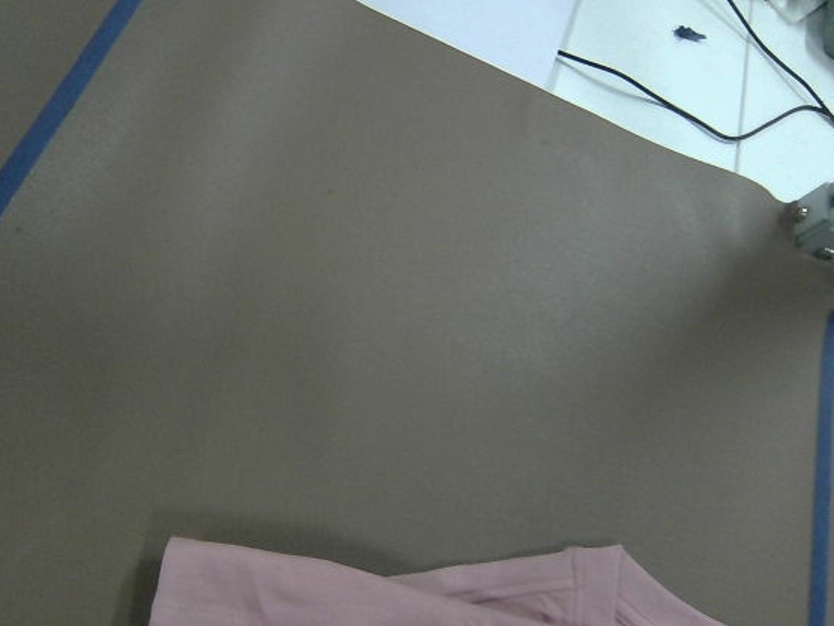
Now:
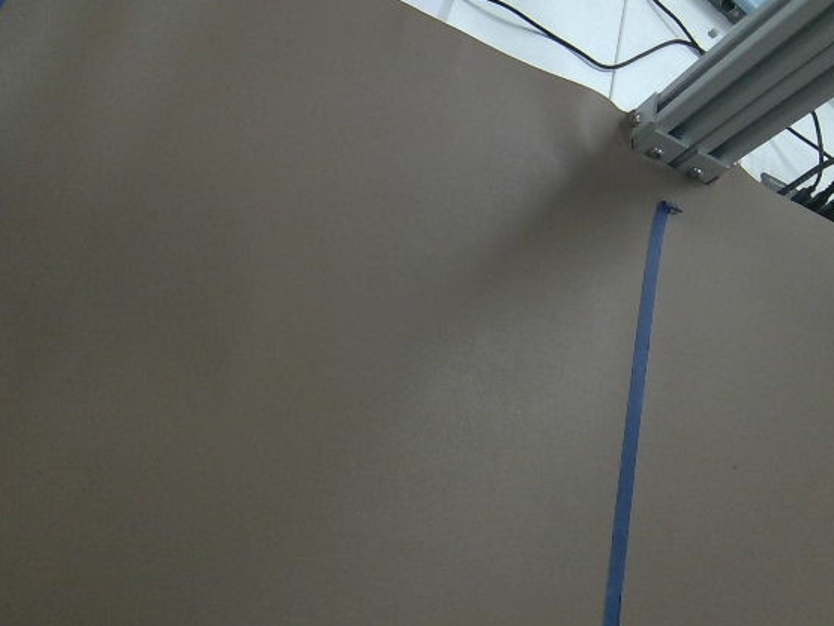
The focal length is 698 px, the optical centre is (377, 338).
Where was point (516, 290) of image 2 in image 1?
[672, 428]
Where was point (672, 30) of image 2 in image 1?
[800, 95]
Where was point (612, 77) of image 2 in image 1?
[737, 149]
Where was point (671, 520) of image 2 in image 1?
out of view
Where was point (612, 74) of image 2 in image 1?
[737, 146]
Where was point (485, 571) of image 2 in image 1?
out of view
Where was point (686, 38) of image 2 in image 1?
[815, 103]
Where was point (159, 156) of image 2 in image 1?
[253, 273]
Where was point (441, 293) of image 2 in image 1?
[584, 434]
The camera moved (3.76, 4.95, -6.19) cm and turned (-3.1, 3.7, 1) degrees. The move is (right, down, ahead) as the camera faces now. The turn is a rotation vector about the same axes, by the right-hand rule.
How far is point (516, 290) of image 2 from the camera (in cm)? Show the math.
In image 1: (672, 428)
Lens distortion: small
Without the rotation = (672, 428) rotated by (3.1, -3.7, -1) degrees = (620, 383)
Parallax in x = 620 - 516 = 104 px
Pixels from centre = 620 - 377 = 243 px
Depth = (focal length * move right - pixels from centre * move ahead) / parallax = (698 * 3.76 - 243 * (-6.19)) / 104 = (2624.48 - (-1504.17)) / 104 = 4128.65 / 104 = 39.7 cm
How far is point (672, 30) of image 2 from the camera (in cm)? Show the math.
In image 1: (800, 95)
Lens distortion: small
Without the rotation = (800, 95) rotated by (3.1, -3.7, -1) degrees = (744, 55)
Parallax in x = 744 - 672 = 72 px
Pixels from centre = 744 - 377 = 367 px
Depth = (focal length * move right - pixels from centre * move ahead) / parallax = (698 * 3.76 - 367 * (-6.19)) / 72 = (2624.48 - (-2271.73)) / 72 = 4896.21 / 72 = 68.0 cm
